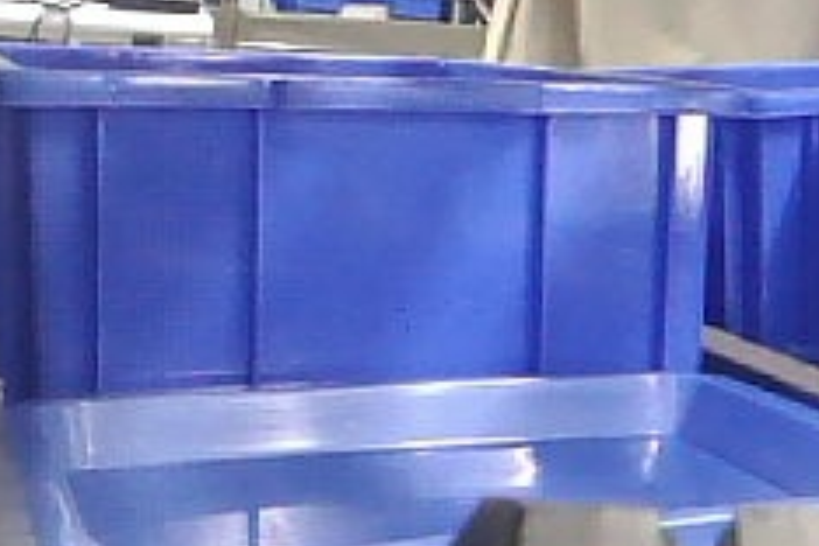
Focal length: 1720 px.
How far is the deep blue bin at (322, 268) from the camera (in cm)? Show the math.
True size ≈ 13.6 cm
Opposite edges: (319, 379), (329, 78)
Size in pixels = √((329 − 319)² + (379 − 78)²) = 301 px
Depth = focal length × true size / size in pixels = 1720 × 13.6 / 301 = 77.7 cm
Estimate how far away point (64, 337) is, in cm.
74.7
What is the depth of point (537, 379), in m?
0.827
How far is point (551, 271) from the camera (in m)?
0.825
